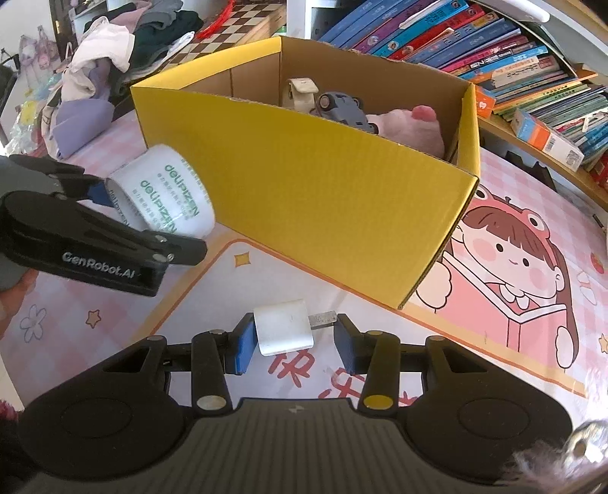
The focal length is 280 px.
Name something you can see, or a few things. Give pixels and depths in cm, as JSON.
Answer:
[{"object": "small white USB adapter", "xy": [283, 330], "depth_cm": 13.2}]

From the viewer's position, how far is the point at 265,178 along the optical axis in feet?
0.534

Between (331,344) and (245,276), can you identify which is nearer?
(331,344)

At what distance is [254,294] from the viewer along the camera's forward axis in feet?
0.644

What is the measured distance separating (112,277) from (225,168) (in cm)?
10.5

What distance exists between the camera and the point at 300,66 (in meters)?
0.295

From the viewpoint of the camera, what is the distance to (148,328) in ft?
0.577

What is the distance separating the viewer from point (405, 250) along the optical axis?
14.5 centimetres

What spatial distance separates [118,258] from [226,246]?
0.124 metres

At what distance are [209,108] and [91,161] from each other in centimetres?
29.1

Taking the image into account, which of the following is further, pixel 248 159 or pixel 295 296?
pixel 295 296

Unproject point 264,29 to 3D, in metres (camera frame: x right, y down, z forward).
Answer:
(-0.054, -0.413, 0.403)

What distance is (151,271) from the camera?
0.110 metres

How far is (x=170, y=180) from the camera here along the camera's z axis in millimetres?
158

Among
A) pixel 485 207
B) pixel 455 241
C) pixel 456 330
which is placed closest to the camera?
pixel 456 330

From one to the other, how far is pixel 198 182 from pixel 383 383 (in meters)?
0.155

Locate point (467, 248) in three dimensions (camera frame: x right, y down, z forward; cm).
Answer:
(16.1, -0.4, 22.7)

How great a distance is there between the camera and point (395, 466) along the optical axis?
0.035m
